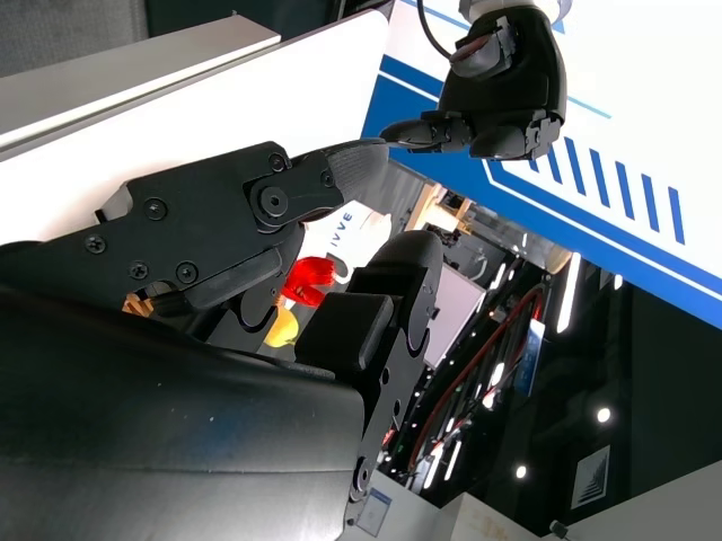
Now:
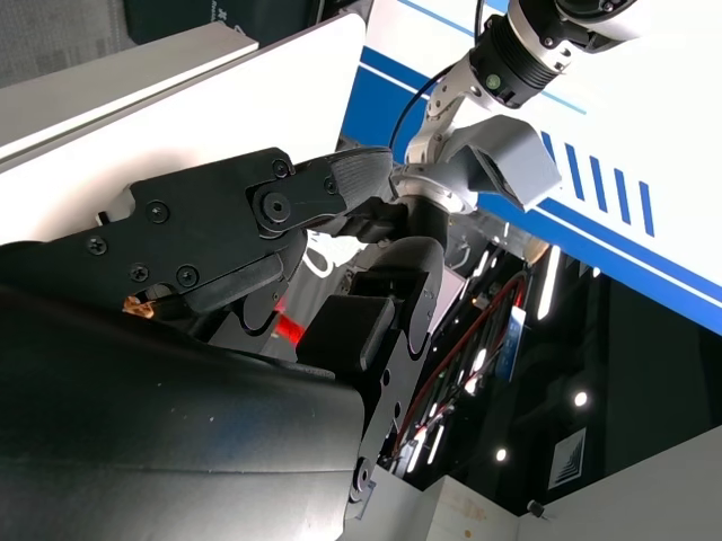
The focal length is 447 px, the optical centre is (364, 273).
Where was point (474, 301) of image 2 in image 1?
[491, 314]
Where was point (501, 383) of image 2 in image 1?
[520, 398]
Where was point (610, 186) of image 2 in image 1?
[638, 192]
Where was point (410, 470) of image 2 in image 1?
[426, 486]
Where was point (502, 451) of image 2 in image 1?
[522, 468]
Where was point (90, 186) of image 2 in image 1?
[95, 182]
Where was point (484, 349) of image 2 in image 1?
[502, 363]
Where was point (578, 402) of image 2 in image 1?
[601, 419]
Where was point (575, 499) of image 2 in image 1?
[600, 520]
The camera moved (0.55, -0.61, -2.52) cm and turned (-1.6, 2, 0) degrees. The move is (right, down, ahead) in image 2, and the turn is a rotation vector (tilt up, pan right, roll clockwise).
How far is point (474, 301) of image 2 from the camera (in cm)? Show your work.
In image 1: (491, 314)
Lens distortion: small
Corrected for the turn = (491, 314) rotated by (1.6, -2, 0) degrees = (474, 301)
Disparity in x = 474 - 474 = 0 px, too small to triangulate
Depth ~ 499.6 cm
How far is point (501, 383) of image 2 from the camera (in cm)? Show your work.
In image 1: (520, 398)
Lens distortion: small
Corrected for the turn = (520, 398) rotated by (1.6, -2, 0) degrees = (502, 383)
Disparity in x = 502 - 501 = 1 px, too small to triangulate
Depth ~ 446.9 cm
